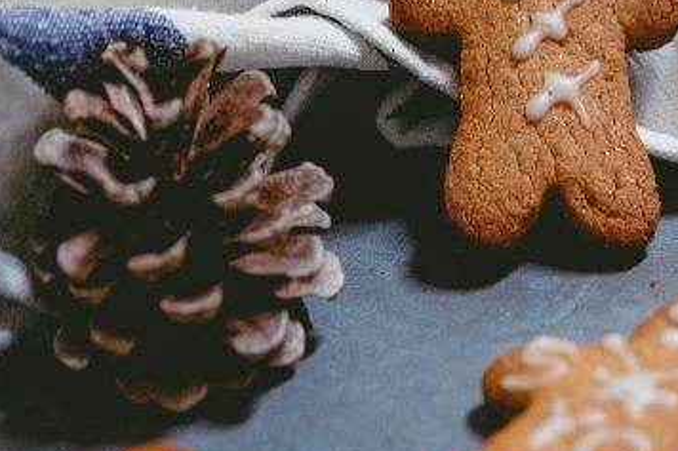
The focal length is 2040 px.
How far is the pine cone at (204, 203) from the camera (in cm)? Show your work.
Edge pixels: (192, 46), (192, 410)
True span ≈ 6.7 cm
Span in the image = 410 − 46 = 364 px
Distance = focal length × true span ÷ span in the image = 2040 × 6.7 ÷ 364 = 37.5 cm
